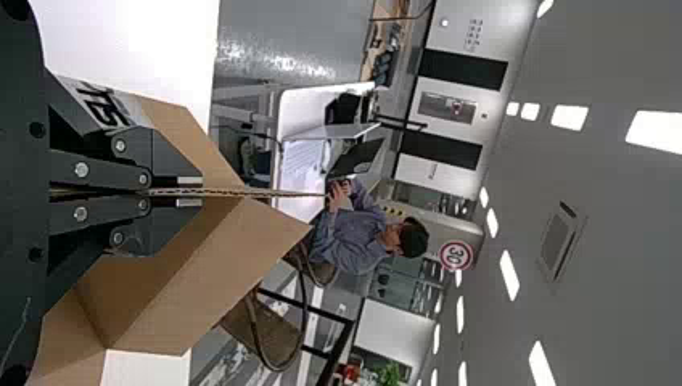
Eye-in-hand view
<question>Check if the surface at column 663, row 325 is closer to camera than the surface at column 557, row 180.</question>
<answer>yes</answer>
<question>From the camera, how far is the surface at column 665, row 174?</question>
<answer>approx. 8.0 feet</answer>
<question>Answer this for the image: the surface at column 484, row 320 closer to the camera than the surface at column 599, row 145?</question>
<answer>no</answer>
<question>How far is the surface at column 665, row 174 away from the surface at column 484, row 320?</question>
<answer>approx. 13.5 feet</answer>
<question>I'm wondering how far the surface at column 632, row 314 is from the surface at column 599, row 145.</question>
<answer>approx. 6.1 feet</answer>
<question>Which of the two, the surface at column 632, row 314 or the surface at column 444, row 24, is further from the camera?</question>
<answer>the surface at column 444, row 24</answer>
